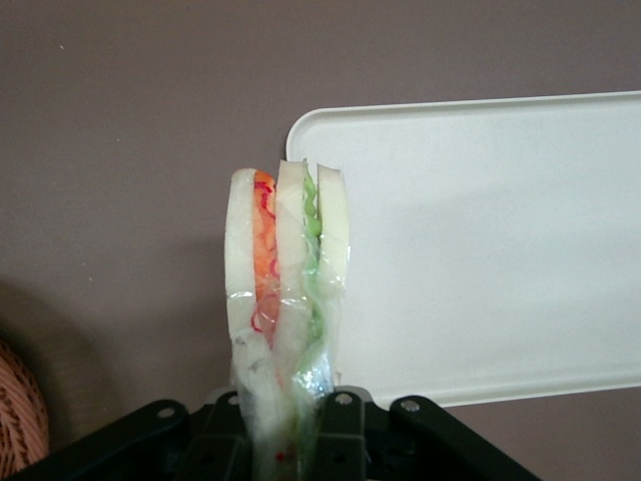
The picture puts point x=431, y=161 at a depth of 34.5 centimeters.
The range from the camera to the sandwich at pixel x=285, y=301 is 12.7 centimeters.
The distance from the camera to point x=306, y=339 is 12.2 centimeters.
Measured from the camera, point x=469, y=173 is 34.8 centimeters away.
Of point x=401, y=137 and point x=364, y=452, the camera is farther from point x=401, y=137.
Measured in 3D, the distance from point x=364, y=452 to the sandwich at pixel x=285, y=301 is 5.3 centimeters.
